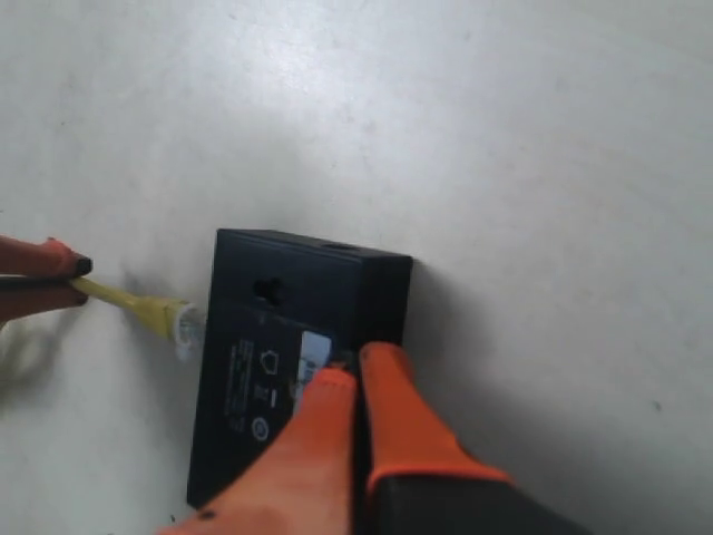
Q1. Would you say the surface at [330, 450] sits under 7 inches away from the camera?
A) Yes
B) No
A1. A

Q2. I'm trying to figure out how much farther back the surface at [105, 428] is than the surface at [489, 334]. Any idea?
A) 4 inches
B) 6 inches
C) 2 inches
D) 1 inch
A2. A

Q3. Would you say the surface at [430, 171] lies more than 11 inches from where the camera is?
A) No
B) Yes
A3. A

Q4. Can you measure the surface at [330, 450] to the surface at [594, 105]?
A) 2 inches
B) 1 inch
C) 4 inches
D) 7 inches
A4. C

Q5. Tell me the distance between the surface at [430, 171] and the surface at [25, 191].
A) 32 inches
B) 9 inches
C) 17 inches
A5. B

Q6. the depth at the surface at [316, 125]?
A) 7 inches
B) 11 inches
C) 4 inches
D) 3 inches
A6. A

